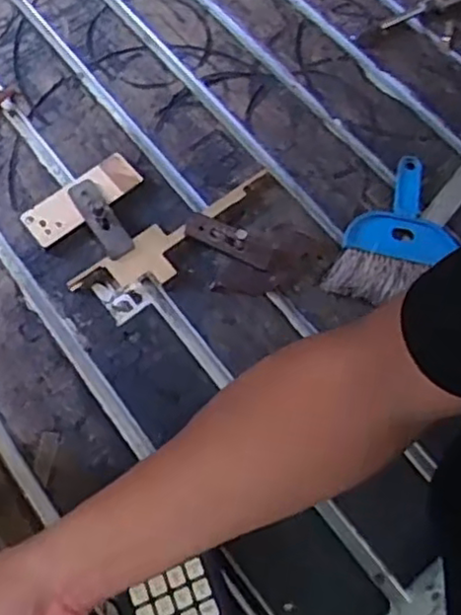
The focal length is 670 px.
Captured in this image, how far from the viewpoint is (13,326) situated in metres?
0.671

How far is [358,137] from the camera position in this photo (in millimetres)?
776

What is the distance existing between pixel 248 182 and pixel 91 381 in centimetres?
27.3

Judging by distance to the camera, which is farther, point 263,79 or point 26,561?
point 263,79

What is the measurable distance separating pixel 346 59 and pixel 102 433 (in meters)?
0.535

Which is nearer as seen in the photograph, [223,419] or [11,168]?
[223,419]

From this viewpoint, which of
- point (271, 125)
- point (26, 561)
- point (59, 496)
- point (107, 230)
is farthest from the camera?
point (271, 125)

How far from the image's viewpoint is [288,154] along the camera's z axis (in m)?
0.766

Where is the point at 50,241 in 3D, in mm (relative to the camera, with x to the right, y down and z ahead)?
(-190, -70, 695)

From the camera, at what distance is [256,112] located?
0.777 m

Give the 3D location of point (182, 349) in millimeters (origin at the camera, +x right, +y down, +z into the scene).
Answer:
(-48, 40, 669)

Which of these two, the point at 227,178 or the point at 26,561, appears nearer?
the point at 26,561

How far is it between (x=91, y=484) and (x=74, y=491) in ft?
0.052

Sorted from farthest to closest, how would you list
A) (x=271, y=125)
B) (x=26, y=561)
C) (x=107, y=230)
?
(x=271, y=125)
(x=107, y=230)
(x=26, y=561)

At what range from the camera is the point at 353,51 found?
0.818 metres

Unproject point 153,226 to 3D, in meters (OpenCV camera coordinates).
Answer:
(-0.083, -0.087, 0.706)

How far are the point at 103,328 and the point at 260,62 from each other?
38.6 centimetres

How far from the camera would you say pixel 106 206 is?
2.273 ft

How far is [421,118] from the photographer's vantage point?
792 millimetres

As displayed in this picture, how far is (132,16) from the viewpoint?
0.814 meters

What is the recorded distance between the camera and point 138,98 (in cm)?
77.7

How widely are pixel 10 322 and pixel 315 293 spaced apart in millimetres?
313
